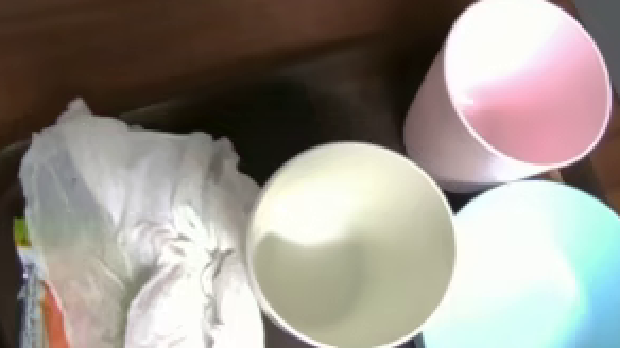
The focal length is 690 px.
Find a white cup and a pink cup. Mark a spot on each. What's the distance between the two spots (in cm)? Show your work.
White cup: at (351, 242), depth ≈ 27.6 cm
Pink cup: at (510, 111), depth ≈ 32.7 cm
Offset across the image ≈ 9.4 cm
Depth offset = 32.7 - 27.6 = 5.1 cm
Total distance = √(offset across the image² + depth offset²) = √(9.4² + 5.1²) = 10.7 cm
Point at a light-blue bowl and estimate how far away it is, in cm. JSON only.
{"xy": [544, 346], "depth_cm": 33.9}
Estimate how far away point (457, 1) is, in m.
0.39
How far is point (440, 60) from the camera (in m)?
0.28
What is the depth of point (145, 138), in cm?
29.6
